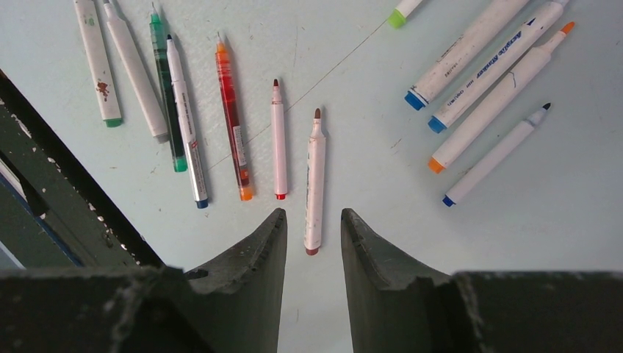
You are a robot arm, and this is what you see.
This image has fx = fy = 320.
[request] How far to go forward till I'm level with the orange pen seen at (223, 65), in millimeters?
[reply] 120mm.
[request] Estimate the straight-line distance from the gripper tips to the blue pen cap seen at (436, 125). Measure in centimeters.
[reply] 11.0cm.
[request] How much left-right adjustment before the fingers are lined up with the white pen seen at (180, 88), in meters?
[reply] Left 0.098m.
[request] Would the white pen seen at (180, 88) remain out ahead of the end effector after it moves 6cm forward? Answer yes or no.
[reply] Yes.
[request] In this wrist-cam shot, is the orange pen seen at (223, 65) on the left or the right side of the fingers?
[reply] Left.
